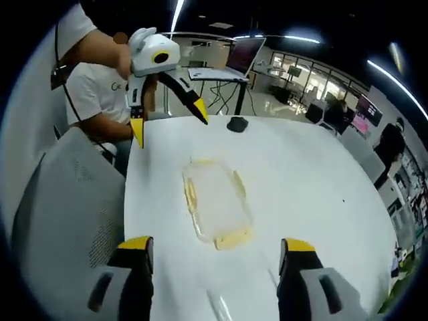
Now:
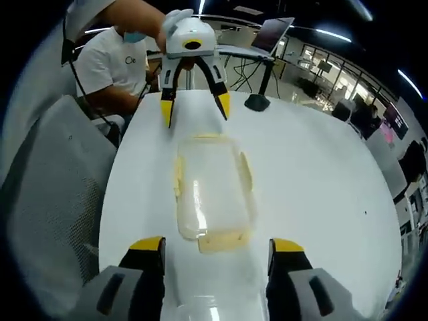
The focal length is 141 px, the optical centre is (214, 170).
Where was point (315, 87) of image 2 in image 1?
[287, 92]
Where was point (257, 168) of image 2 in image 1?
[247, 181]
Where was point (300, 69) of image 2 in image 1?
[270, 77]
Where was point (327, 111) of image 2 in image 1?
[300, 114]
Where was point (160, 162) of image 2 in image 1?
[169, 186]
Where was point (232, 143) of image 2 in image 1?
[223, 164]
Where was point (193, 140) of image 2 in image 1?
[192, 165]
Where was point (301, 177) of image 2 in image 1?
[283, 182]
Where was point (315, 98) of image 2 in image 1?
[287, 103]
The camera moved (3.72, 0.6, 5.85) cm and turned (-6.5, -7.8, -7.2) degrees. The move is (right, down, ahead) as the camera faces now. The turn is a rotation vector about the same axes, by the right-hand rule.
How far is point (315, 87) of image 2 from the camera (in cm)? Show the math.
In image 1: (287, 92)
Lens distortion: too large to triangulate
Estimated depth ~ 317.6 cm
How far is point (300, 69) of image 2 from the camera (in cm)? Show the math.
In image 1: (270, 77)
Lens distortion: too large to triangulate
Estimated depth ~ 311.0 cm
